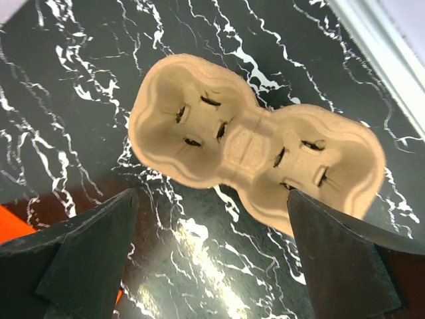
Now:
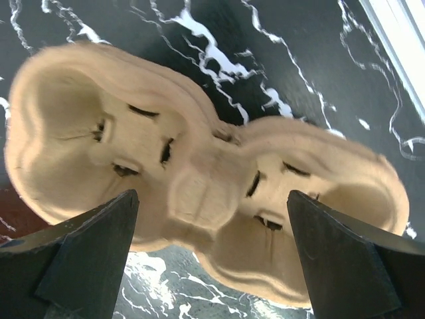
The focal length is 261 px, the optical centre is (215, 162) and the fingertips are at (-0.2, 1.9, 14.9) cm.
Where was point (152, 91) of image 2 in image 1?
[224, 78]
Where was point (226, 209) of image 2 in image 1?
[262, 156]
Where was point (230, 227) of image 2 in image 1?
[262, 183]
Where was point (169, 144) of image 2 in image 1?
[224, 125]
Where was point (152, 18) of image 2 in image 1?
[218, 52]
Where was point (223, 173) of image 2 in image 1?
[261, 131]
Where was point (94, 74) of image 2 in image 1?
[192, 68]
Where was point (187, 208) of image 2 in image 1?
[236, 153]
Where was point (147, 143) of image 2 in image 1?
[209, 124]
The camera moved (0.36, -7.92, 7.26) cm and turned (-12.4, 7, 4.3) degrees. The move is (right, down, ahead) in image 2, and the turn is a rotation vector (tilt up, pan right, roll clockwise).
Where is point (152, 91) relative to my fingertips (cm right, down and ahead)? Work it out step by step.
In image 1: (224, 78)
Lens distortion: small
With the camera's turn undone = (224, 78) rotated by (12.4, -7, -4.3) degrees = (182, 10)
Shift in y = 10 - 91 = -81 px
Pixels from centre = 10 - 162 = -152 px
Depth = (focal length × move down - pixels from centre × move ahead) / shift = (261 × (-7.92) - (-152) × 7.26) / (-81) = (-2067.12 - (-1103.52)) / (-81) = -963.6 / (-81) = 11.9 cm
Right of the camera = (x - centre x) × depth / focal length = (152 - 215) × 11.9 / 261 = -2.9 cm
Down from the camera = (y - centre y) × depth / focal length = (91 - 162) × 11.9 / 261 = -3.2 cm
Offset = (right, down, depth) - fingertips = (-2.9, -3.2, 11.9) - (-0.2, 1.9, 14.9) = (-2.7, -5.1, -3.0) cm
Between the fingers? no
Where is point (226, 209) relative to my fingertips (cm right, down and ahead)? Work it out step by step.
In image 1: (262, 156)
Lens distortion: small
With the camera's turn undone = (262, 156) rotated by (12.4, -7, -4.3) degrees = (228, 96)
Shift in y = 96 - 209 = -113 px
Pixels from centre = 96 - 162 = -66 px
Depth = (focal length × move down - pixels from centre × move ahead) / shift = (261 × (-7.92) - (-66) × 7.26) / (-113) = (-2067.12 - (-479.16)) / (-113) = -1587.96 / (-113) = 14.1 cm
Right of the camera = (x - centre x) × depth / focal length = (226 - 215) × 14.1 / 261 = 0.6 cm
Down from the camera = (y - centre y) × depth / focal length = (209 - 162) × 14.1 / 261 = 2.5 cm
Offset = (right, down, depth) - fingertips = (0.6, 2.5, 14.1) - (-0.2, 1.9, 14.9) = (0.8, 0.6, -0.8) cm
Between the fingers? yes
